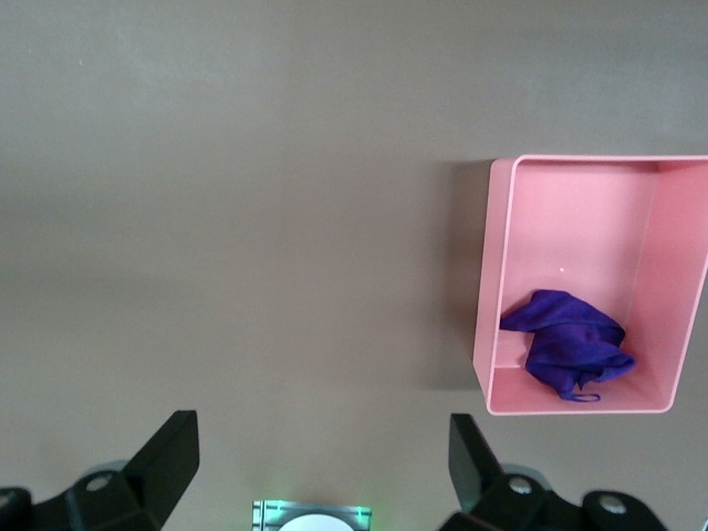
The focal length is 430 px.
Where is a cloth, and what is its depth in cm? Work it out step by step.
Location: (573, 351)
Opposite edges: (530, 302), (605, 381)
Span in pixels = sqrt((605 - 530)^2 + (381 - 302)^2) = 109 px
Real span ≈ 14.2 cm
Depth = focal length * real span / span in pixels = 430 * 14.2 / 109 = 56.0 cm
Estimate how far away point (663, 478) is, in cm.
70.7
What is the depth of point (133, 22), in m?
0.492
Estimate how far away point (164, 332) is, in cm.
60.8
